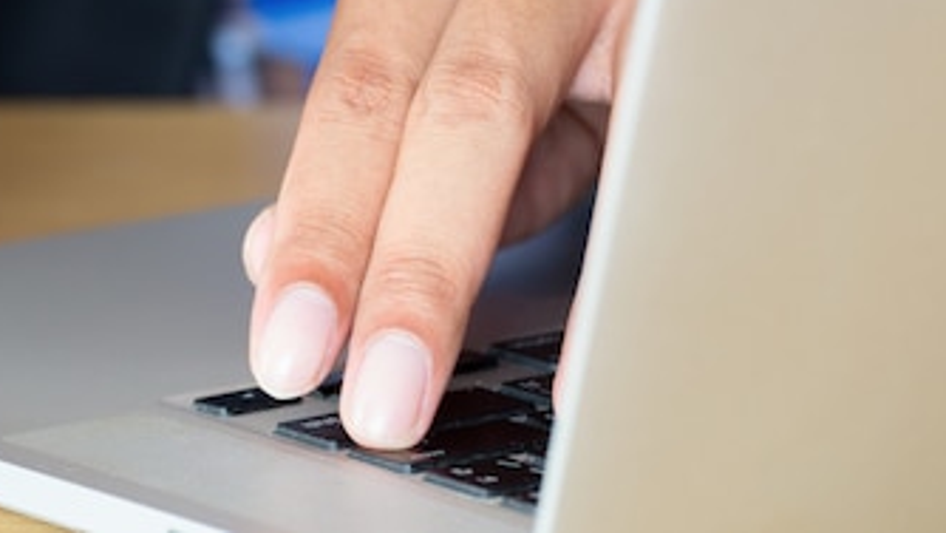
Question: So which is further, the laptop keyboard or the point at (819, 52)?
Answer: Looks like the laptop keyboard.

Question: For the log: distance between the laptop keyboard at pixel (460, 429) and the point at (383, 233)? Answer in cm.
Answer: The distance is about 3.3 centimetres.

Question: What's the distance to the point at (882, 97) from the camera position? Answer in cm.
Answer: Estimated at 37.5 centimetres.

